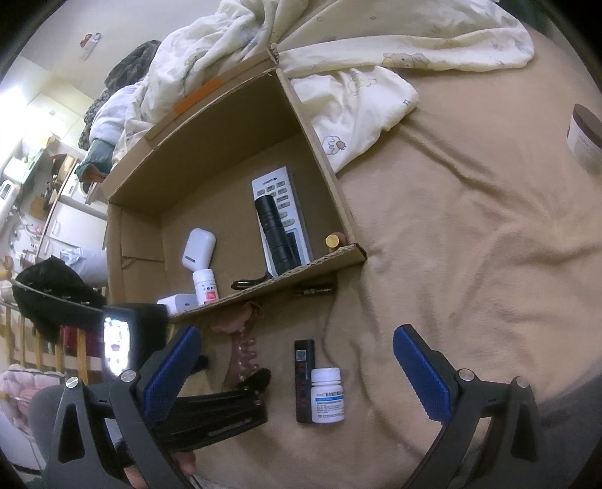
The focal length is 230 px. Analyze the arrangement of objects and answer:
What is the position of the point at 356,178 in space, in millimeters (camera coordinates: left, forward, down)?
(-61, 234, -88)

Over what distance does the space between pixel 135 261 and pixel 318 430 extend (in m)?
0.309

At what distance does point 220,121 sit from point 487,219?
282 millimetres

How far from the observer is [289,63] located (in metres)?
0.264

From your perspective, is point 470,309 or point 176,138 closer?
point 470,309

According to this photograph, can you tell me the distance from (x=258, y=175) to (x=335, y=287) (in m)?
0.168

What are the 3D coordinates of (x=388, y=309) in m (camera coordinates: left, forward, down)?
(-0.074, 0.181, 0.041)

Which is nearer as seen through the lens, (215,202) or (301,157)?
(301,157)

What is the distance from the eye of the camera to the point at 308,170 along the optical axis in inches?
9.72

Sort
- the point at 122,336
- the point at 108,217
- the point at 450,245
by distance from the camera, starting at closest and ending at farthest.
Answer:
1. the point at 122,336
2. the point at 450,245
3. the point at 108,217

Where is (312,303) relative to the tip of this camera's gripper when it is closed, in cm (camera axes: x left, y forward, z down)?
(-1.2, 9.0, 0.4)

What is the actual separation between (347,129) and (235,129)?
0.129 m

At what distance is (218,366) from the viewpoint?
24.4 centimetres

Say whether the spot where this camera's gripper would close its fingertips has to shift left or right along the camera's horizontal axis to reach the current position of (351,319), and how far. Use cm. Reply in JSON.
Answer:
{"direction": "right", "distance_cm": 4.4}

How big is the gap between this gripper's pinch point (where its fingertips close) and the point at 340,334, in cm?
7.9

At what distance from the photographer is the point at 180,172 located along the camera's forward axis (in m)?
0.259

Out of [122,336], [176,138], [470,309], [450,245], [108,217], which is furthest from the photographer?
[108,217]

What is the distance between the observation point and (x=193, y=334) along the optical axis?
102 millimetres

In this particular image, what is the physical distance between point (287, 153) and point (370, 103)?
11.8cm

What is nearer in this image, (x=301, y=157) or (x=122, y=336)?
(x=122, y=336)

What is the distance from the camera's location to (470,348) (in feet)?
0.455

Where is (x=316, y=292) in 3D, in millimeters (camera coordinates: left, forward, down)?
(-16, 217, 29)

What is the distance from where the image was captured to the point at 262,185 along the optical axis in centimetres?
24.5

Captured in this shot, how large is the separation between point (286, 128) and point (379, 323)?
0.235 meters

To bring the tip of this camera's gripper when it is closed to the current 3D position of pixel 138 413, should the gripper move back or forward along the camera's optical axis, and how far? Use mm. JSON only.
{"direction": "back", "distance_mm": 84}

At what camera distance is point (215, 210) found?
11.46 inches

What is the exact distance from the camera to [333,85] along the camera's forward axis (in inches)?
9.77
